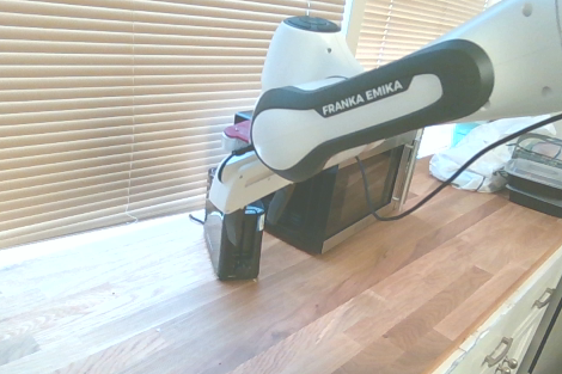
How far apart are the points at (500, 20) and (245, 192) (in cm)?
38.0
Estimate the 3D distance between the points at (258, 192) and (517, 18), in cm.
40.2
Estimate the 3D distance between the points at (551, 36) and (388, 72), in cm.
12.4
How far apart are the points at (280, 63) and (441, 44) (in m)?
0.225
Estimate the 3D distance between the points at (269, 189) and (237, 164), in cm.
9.1
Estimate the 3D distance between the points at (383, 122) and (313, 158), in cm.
8.3
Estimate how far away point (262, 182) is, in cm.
66.0
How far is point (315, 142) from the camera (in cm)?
46.1
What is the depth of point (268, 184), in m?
0.677
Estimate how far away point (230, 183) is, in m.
0.610
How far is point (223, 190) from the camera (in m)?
0.621
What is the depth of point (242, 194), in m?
0.638
